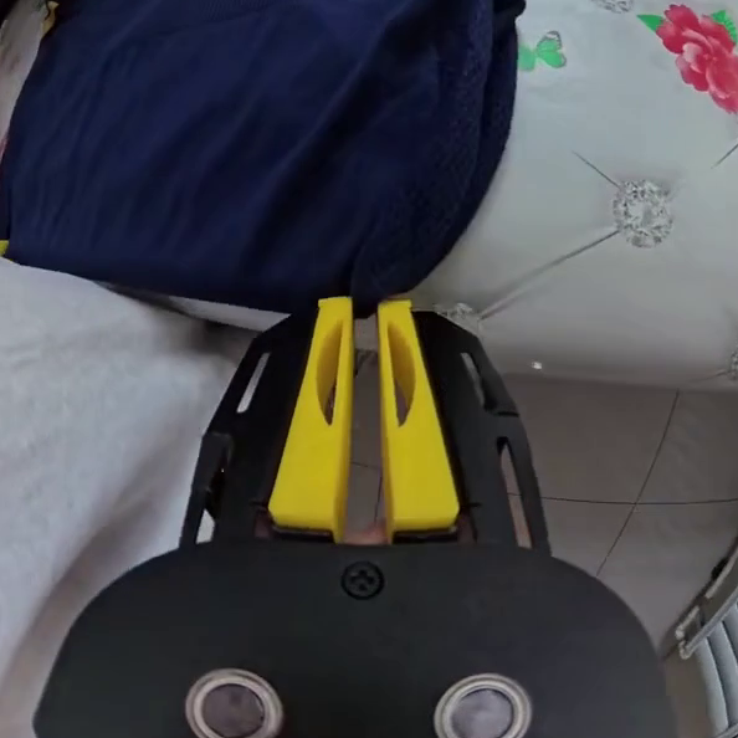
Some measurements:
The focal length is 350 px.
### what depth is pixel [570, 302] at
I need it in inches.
About 7.1 in from the camera.

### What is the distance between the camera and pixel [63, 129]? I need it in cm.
Pixel [63, 129] sits about 22.5 cm away.

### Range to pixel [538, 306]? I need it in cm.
Depth: 18.8 cm.

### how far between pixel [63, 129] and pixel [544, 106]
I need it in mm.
~459 mm

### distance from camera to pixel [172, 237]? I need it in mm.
Estimated at 216 mm.

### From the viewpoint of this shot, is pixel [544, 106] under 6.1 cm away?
no

